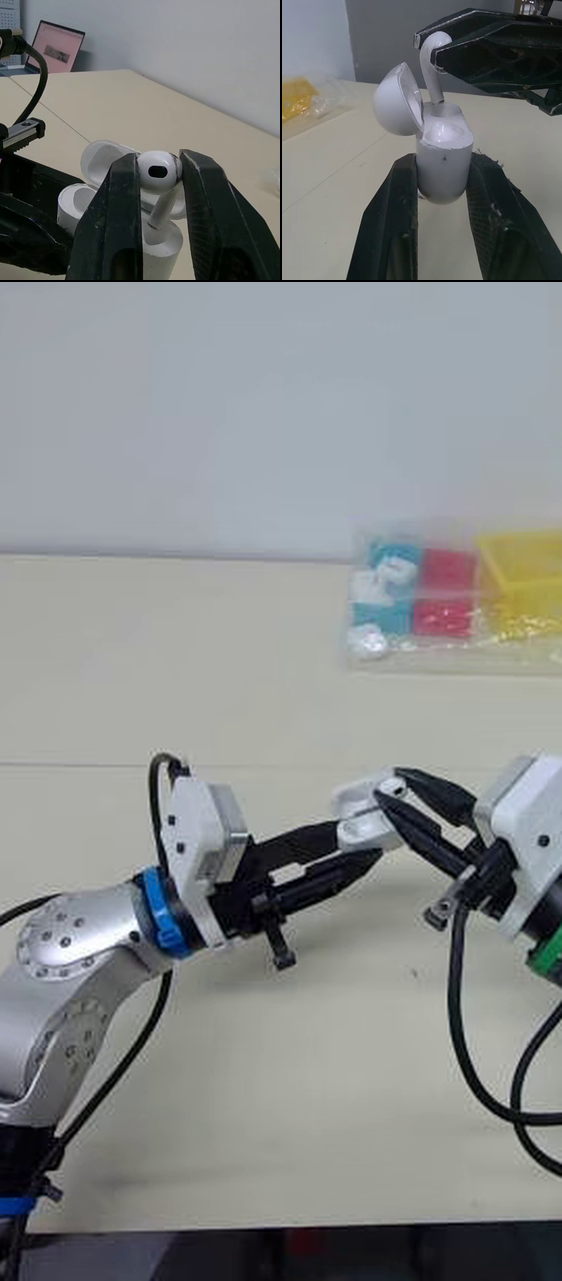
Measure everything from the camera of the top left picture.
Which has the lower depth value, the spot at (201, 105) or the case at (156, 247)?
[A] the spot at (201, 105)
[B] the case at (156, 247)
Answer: [B]
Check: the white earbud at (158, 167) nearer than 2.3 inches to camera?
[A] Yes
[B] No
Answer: [B]
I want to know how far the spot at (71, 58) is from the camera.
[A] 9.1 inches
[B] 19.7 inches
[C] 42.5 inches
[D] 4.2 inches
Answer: [C]
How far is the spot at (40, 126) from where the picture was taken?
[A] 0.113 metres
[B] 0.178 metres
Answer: [B]
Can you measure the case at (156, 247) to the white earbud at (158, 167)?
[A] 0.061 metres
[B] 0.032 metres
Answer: [B]
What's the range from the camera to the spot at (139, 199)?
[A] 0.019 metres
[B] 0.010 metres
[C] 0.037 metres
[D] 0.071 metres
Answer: [D]
